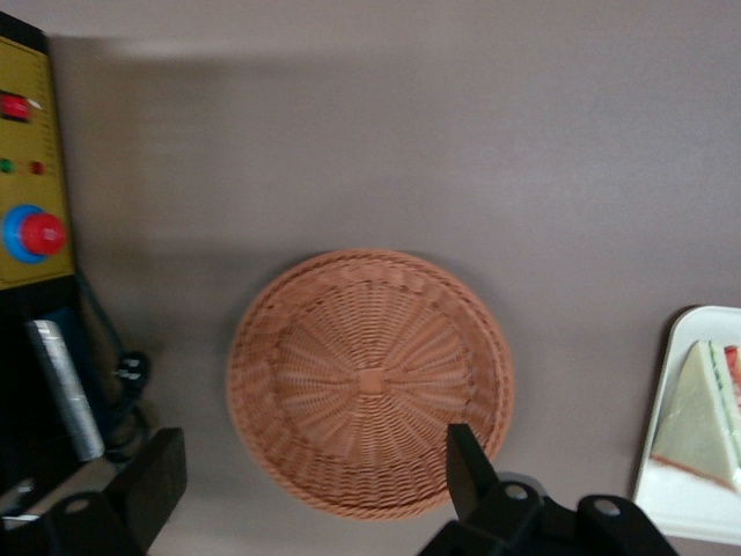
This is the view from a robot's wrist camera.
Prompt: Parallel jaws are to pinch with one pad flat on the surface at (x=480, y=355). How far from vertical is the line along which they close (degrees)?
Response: 57

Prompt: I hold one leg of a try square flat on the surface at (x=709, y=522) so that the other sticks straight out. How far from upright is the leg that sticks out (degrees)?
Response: 0

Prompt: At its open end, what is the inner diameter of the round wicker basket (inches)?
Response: 11

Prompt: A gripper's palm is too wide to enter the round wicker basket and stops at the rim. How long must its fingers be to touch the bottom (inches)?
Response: 2

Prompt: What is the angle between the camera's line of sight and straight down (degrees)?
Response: 11

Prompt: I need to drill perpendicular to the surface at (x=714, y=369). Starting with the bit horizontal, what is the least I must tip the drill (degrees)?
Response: 69

